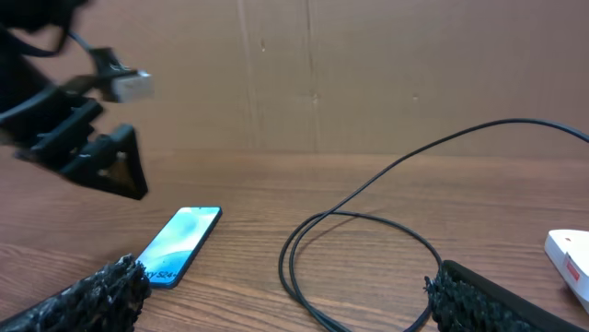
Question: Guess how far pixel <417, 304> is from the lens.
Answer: 28.8 cm

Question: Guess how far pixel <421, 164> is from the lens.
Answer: 54.9 cm

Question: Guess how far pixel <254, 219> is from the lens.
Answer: 45.3 cm

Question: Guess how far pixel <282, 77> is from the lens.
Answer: 61.5 cm

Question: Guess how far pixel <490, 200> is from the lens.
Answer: 42.5 cm

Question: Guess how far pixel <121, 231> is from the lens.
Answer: 46.3 cm

